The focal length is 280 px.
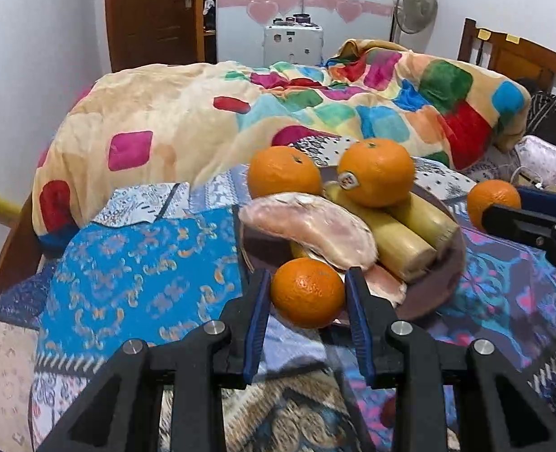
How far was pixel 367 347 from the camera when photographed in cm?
6.9

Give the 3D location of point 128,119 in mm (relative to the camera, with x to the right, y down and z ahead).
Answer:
(-316, -210, 486)

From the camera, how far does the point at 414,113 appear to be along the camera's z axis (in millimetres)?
546

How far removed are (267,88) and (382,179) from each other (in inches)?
28.04

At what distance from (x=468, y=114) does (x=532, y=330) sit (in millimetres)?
556

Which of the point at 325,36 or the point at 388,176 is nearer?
the point at 388,176

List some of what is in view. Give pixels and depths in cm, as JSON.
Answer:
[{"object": "dark plate", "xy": [455, 250], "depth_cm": 19.9}, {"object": "colourful checked blanket", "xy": [354, 108], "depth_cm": 52.8}, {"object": "patterned bedspread", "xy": [137, 266], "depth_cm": 22.6}, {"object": "standing fan", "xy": [417, 4], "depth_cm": 113.0}, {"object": "orange", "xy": [307, 292], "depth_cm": 10.8}]

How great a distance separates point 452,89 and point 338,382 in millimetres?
711

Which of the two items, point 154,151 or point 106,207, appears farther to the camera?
point 154,151

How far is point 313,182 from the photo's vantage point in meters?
0.231

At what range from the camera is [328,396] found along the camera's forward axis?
146mm

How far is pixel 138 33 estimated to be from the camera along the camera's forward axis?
1.788 metres

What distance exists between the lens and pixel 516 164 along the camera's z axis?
58.2 centimetres

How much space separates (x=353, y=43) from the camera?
880 mm

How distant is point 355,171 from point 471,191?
0.277 ft

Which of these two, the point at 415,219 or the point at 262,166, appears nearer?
the point at 415,219

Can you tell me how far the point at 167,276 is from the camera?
8.66 inches

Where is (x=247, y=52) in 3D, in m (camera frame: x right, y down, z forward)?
(-0.247, -1.212, 1.683)
